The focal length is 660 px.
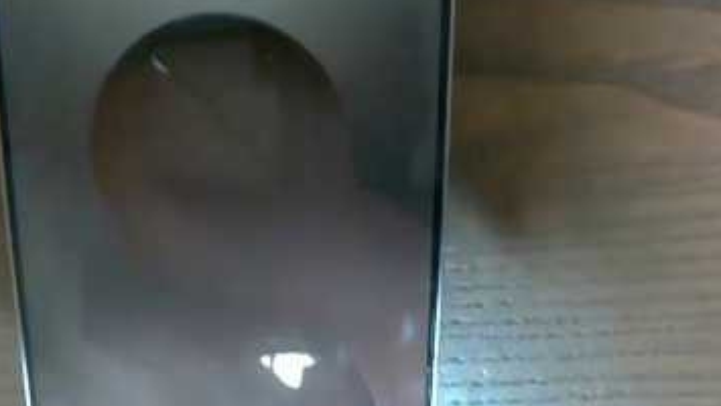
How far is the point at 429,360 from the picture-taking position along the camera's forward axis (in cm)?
12.7

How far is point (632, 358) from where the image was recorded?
0.442 ft

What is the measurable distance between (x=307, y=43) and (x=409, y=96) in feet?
0.07

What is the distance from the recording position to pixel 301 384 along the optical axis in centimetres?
12.4

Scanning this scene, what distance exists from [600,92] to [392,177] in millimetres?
41

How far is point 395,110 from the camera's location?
4.73 inches

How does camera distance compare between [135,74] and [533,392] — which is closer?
[135,74]

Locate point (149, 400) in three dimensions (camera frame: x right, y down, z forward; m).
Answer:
(-0.040, 0.038, 0.122)

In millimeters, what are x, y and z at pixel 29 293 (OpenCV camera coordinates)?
(-63, 17, 120)

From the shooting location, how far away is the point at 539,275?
0.13m

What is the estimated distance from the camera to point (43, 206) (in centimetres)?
11.8

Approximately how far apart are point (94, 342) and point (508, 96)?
89 mm

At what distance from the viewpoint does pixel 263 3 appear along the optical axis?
115 mm

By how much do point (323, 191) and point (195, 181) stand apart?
0.076 feet

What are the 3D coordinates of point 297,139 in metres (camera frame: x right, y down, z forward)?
(-0.011, -0.011, 0.118)

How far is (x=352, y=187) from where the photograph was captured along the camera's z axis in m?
0.12

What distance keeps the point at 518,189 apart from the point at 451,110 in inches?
0.78

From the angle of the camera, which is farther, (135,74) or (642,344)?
(642,344)

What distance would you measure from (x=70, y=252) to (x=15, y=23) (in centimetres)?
4.2

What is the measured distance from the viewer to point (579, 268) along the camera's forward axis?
0.13 meters
